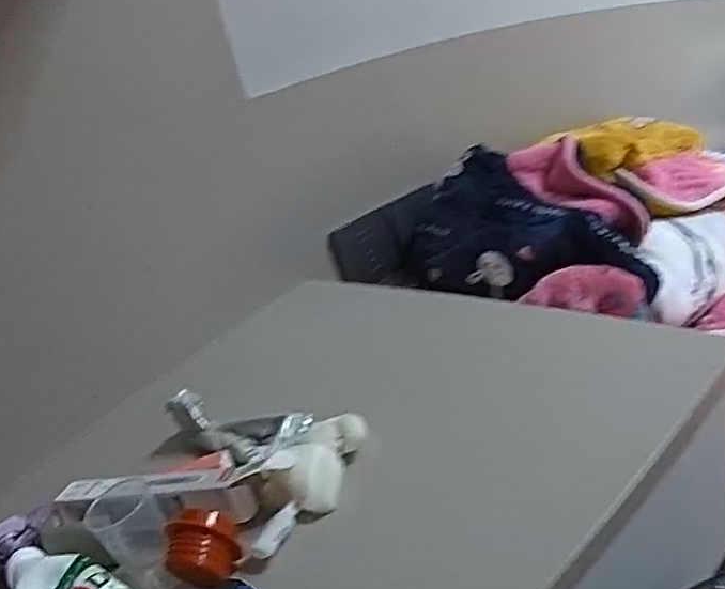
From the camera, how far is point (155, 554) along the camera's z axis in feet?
1.094

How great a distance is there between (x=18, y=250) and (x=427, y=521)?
1.513 ft

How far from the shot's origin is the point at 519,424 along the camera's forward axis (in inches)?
14.48

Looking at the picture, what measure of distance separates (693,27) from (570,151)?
2.997 ft

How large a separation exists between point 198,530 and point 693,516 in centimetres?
29.4

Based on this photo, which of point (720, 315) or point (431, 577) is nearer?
point (431, 577)

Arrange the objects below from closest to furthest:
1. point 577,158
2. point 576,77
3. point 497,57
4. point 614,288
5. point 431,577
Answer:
point 431,577
point 614,288
point 577,158
point 497,57
point 576,77

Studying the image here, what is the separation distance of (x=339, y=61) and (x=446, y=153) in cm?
20.6

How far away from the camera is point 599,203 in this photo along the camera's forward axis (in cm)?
66.6

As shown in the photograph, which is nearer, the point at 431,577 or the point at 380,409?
the point at 431,577

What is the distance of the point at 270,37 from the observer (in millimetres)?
697

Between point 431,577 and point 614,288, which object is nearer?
point 431,577

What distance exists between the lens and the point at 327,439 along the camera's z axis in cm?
38.4

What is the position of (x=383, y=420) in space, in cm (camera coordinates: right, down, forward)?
(1.3, 8.2, 42.5)

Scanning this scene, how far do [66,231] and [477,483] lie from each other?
1.515ft

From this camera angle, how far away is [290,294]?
2.419 feet

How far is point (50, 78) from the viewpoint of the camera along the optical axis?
557 millimetres

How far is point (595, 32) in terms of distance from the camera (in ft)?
3.478

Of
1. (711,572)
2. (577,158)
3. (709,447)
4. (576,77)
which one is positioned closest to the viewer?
(709,447)

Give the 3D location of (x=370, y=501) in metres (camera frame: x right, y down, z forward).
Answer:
(0.003, 0.113, 0.350)

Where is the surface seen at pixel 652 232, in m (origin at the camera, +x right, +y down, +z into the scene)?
(0.344, -0.083, 0.739)

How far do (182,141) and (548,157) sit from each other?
1.346ft

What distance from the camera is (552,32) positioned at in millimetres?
986
